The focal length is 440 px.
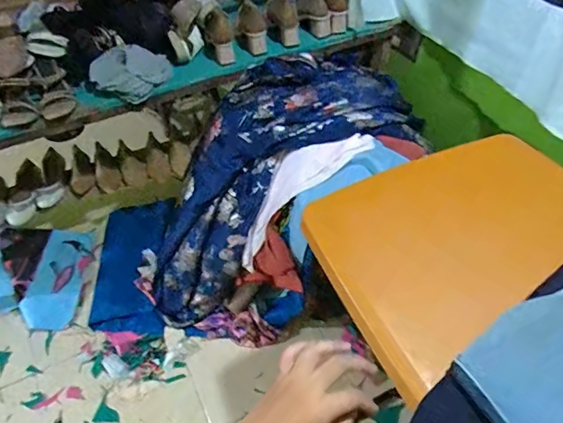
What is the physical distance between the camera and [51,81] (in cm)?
112.2

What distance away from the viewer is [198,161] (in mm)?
1243

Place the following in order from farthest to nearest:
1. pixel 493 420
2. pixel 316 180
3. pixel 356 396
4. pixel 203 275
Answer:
1. pixel 203 275
2. pixel 316 180
3. pixel 493 420
4. pixel 356 396

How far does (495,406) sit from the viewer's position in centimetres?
47.5

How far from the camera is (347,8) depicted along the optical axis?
48.70 inches

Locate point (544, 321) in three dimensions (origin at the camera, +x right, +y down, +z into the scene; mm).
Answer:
(326, 136, 540)

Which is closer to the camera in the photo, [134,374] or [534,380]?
[534,380]

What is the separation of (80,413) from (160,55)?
0.989 meters

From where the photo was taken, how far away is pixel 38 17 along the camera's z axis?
1.121 metres

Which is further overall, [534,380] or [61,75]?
[61,75]

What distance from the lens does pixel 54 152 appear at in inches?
56.27

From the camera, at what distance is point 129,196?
5.094ft

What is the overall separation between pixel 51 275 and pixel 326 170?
102.7cm

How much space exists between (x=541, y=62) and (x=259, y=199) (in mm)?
703

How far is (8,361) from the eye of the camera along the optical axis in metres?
1.287

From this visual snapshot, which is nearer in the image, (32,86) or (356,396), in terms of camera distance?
(356,396)

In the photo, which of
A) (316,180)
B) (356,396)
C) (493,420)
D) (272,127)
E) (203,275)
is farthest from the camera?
(203,275)

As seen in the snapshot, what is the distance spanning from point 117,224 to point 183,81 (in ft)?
2.172

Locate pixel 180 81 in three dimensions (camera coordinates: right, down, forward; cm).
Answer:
(-27.1, -34.9, 116.7)

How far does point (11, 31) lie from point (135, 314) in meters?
0.853

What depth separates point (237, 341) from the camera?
50.89 inches

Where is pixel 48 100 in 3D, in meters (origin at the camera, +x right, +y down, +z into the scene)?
(-0.594, -0.283, 1.110)

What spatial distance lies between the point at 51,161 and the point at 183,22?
0.655m
